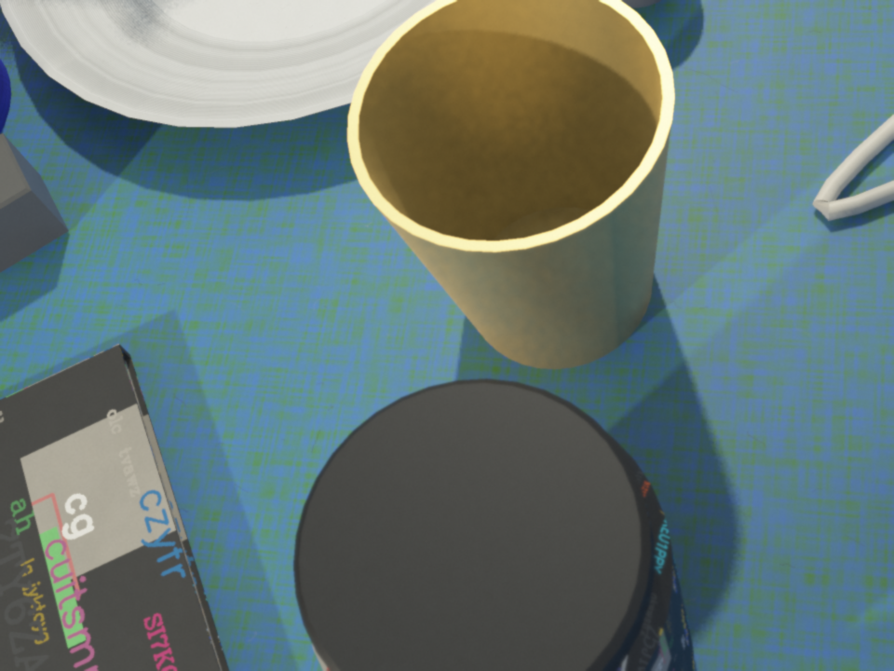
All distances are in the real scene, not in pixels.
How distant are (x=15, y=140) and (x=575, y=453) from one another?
33.9 cm

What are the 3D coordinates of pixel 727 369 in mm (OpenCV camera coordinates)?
(92, 11, 429)

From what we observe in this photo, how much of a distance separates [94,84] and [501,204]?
17.6 centimetres

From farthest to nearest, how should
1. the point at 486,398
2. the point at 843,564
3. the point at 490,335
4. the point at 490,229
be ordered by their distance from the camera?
the point at 490,229, the point at 490,335, the point at 843,564, the point at 486,398

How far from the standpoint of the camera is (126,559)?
434 millimetres

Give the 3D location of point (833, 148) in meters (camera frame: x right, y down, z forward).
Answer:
(0.134, -0.065, 0.457)

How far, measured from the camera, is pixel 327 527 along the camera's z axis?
0.974 feet

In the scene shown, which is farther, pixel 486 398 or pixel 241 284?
pixel 241 284

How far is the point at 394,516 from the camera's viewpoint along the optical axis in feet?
0.97

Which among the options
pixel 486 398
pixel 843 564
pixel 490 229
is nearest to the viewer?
pixel 486 398

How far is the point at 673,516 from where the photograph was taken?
1.350ft

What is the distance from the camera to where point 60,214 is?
51.5 cm

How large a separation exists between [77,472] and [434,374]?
0.13 m

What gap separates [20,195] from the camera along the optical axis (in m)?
0.48

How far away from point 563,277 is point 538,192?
0.10 m

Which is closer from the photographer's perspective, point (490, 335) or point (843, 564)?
point (843, 564)

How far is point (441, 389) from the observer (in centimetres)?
30.6

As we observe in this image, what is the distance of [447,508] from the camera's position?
29.3cm

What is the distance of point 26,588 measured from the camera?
1.434ft

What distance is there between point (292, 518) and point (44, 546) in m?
0.09

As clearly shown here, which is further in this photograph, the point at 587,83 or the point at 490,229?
the point at 490,229

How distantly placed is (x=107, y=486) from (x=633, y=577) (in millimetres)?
230

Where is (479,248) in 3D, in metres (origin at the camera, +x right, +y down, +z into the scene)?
(0.008, -0.023, 0.346)
